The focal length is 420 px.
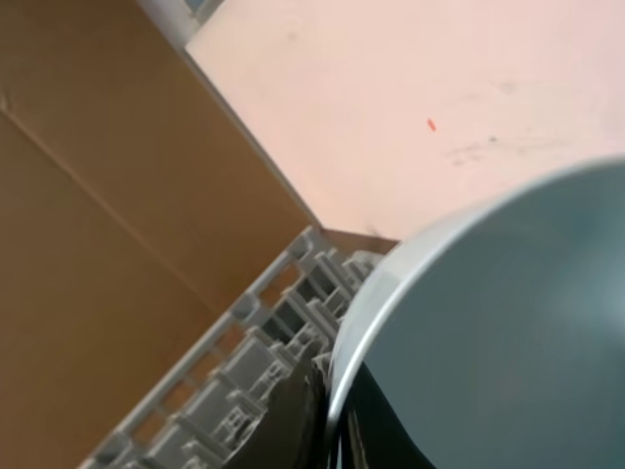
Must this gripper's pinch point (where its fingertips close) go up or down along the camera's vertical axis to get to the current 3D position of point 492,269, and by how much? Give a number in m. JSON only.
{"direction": "up", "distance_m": 0.024}

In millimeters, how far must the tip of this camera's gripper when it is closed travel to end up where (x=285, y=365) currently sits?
398

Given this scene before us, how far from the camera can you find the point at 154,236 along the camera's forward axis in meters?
0.575

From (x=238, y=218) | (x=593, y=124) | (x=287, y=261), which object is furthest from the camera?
(x=238, y=218)

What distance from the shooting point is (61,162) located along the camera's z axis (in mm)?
515

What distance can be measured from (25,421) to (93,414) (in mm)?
75

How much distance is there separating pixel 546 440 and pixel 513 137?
23.6 cm

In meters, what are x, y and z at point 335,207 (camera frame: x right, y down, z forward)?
(0.034, -0.039, 0.617)

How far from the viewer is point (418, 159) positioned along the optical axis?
0.403 metres

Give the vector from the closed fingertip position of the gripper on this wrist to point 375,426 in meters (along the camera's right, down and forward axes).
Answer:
(0.008, -0.005, -0.032)

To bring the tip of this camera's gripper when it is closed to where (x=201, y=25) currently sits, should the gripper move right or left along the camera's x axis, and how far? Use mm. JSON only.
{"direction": "left", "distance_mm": 135}

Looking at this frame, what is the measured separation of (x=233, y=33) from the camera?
468 millimetres

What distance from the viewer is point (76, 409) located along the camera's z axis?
55.7 centimetres

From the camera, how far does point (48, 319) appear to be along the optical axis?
1.740 feet

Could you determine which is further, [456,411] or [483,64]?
[483,64]

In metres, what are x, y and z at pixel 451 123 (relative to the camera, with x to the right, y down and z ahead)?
(0.113, -0.090, 0.339)

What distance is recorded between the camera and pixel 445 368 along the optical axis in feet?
0.401

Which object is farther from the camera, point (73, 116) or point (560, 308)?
point (73, 116)

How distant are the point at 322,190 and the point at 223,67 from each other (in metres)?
0.206

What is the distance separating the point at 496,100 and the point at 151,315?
0.501 meters

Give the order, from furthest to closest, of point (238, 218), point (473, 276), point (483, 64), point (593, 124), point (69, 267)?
point (238, 218), point (69, 267), point (483, 64), point (593, 124), point (473, 276)

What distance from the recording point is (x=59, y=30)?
501 mm

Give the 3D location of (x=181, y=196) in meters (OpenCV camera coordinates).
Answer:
(-0.179, -0.053, 0.586)

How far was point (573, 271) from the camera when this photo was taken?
0.380ft

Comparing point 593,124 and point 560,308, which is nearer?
point 560,308

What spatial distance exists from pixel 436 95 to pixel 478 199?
0.353 ft

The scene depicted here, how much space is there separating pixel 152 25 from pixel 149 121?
0.122m
